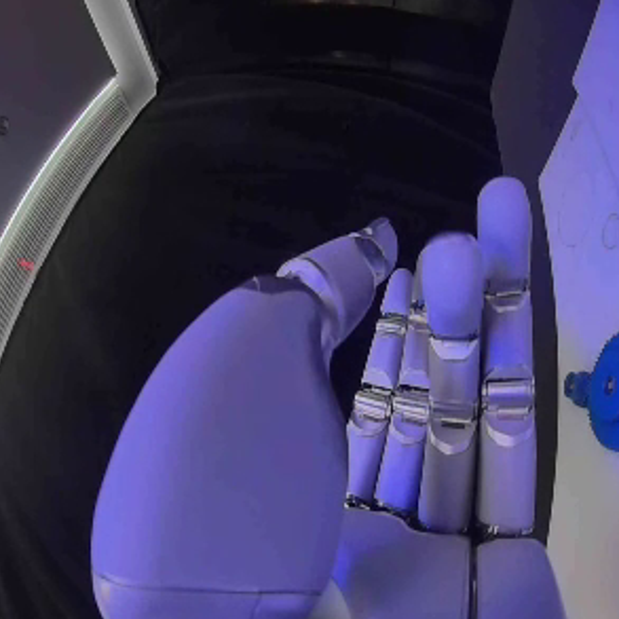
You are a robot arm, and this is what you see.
Query: Let me know the depth of the spot at (138, 301). I need it in mm. No need to be exact. Write numbers in words.
Result: Seven hundred sixty-nine millimetres.
Query: Who is nearer to the camera, the spot at (560, 252) or the spot at (571, 341)?
Result: The spot at (571, 341).
Query: Give me the depth of the spot at (227, 157). I need it in mm. No need to be exact. Write numbers in words.
Result: Nine hundred eleven millimetres.
Query: Estimate the real-world distance between the spot at (571, 341) and the spot at (227, 157). I need it in mm. No need to be exact. Write numbers in words.
Result: Nine hundred eighty-three millimetres.
Query: I'd like to know the distance between the spot at (400, 182) and the spot at (560, 252). I need it in mm. No need to be exact. Write numbers in words.
Result: Six hundred millimetres.
